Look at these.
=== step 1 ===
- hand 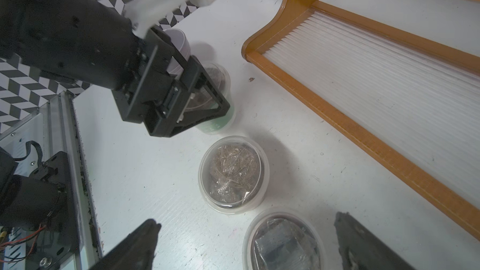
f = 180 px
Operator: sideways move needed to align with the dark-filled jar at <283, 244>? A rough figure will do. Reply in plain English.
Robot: 39 millimetres right or so.
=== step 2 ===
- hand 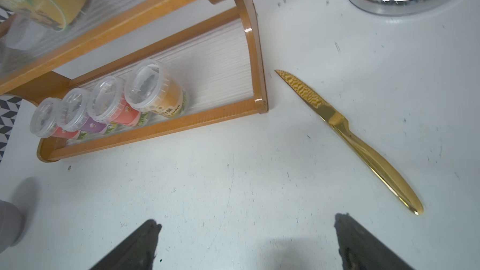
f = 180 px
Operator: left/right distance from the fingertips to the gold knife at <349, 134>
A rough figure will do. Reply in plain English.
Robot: Best guess: 134 millimetres right.
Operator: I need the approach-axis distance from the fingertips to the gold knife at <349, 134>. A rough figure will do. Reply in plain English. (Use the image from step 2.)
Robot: That'd be 119 millimetres.
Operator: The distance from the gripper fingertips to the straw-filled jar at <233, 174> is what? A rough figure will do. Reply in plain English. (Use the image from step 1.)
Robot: 96 millimetres in a straight line.
